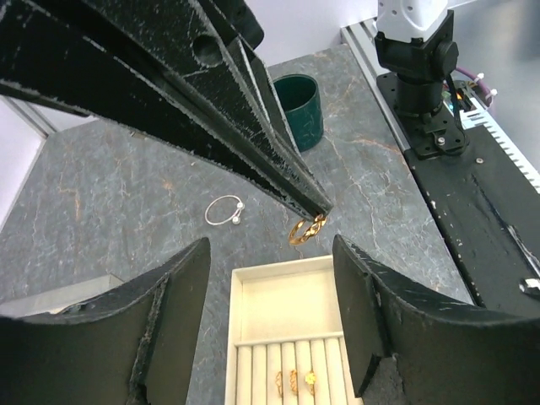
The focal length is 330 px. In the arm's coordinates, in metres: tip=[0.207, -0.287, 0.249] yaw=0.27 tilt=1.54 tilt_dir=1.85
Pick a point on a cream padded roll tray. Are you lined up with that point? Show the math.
Cream padded roll tray: pixel (285, 331)
Spot straight below the gripper: (347, 361)
Error right in the image ≈ -0.061 m
Error up in the image ≈ 0.034 m
Image right, in the arm's axes = (cos(yaw), sin(yaw)) = (cos(0.27), sin(0.27)) = (0.964, 0.267)
Image up, in the arm's axes = (-sin(yaw), cos(yaw)) = (-0.267, 0.964)
Move = error right × image right + error up × image up = -0.061 × (0.964, 0.267) + 0.034 × (-0.267, 0.964) = (-0.068, 0.016) m
Target = tip + move = (0.207, -0.287) + (-0.068, 0.016) = (0.139, -0.271) m
Length of the move = √((-0.068)² + 0.016²) = 0.070 m
Lined up (within 0.02 m)? 0.070 ≥ 0.02, so no
